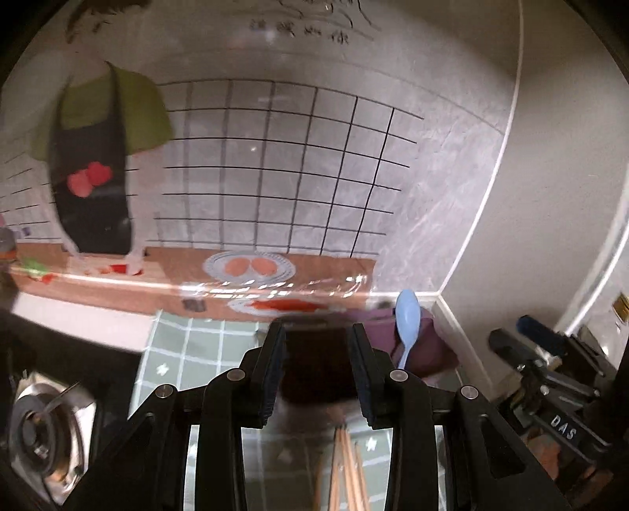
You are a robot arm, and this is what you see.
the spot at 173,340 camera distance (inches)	10.8
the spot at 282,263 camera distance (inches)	11.9
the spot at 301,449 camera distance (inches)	8.1
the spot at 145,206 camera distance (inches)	8.8
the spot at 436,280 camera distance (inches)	14.5
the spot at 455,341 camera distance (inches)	12.6
